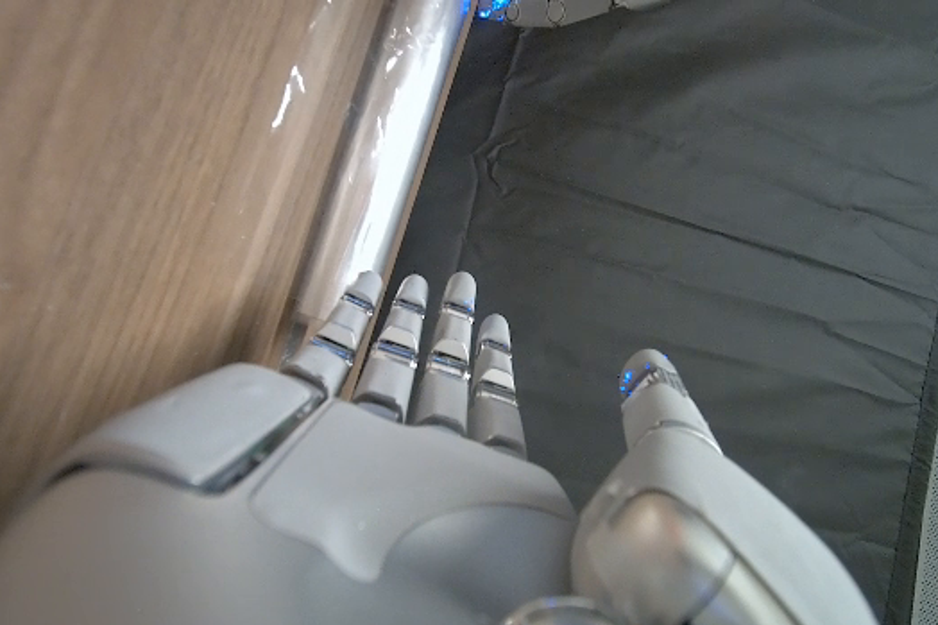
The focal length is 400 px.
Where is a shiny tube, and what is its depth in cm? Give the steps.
Pixel: (414, 54)
Edge pixels: (337, 161), (411, 185)
Size in the image = √((411 - 337)² + (185 - 161)²) = 78 px
Real size ≈ 4.7 cm
Depth = focal length · real size / size in the image = 400 · 4.7 / 78 = 24.1 cm
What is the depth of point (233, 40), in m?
0.138
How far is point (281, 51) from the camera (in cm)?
16.6
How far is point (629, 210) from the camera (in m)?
0.599
